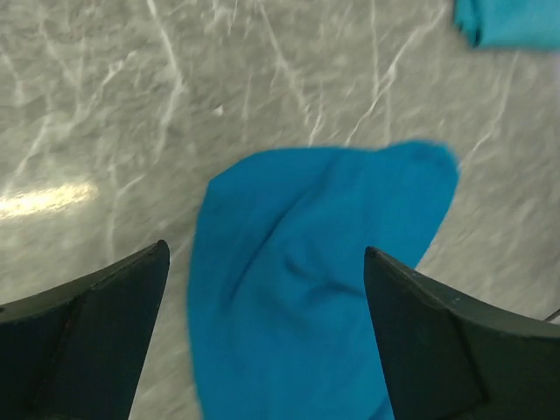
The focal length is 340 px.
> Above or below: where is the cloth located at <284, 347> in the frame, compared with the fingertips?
below
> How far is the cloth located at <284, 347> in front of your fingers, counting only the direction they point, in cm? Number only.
3.3
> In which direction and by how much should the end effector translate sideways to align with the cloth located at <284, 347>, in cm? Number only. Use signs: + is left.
-1.2
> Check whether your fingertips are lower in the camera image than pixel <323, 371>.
no
